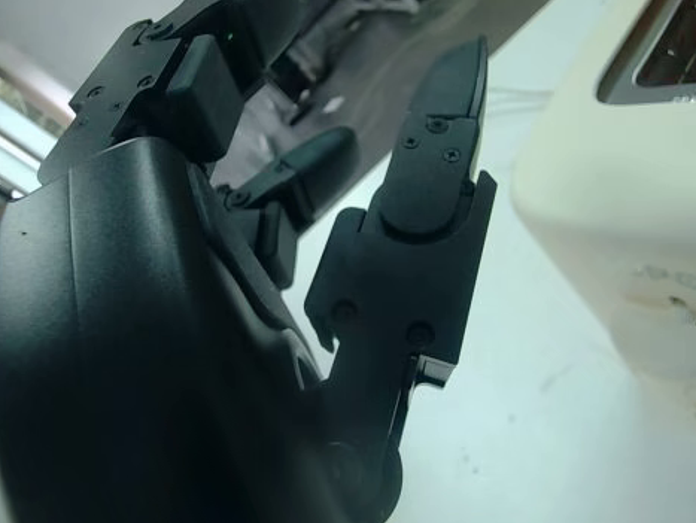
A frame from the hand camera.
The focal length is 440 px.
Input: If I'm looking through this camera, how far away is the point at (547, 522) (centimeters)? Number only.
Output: 23.9
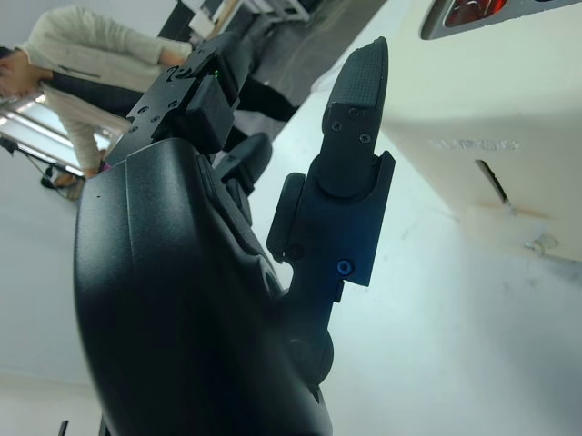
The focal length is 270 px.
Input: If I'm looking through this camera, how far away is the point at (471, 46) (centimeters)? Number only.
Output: 11.3
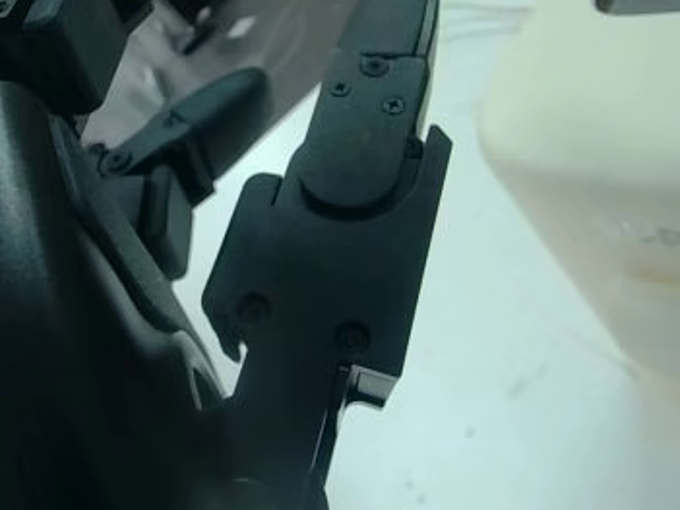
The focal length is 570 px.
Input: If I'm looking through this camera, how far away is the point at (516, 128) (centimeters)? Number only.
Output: 15.7
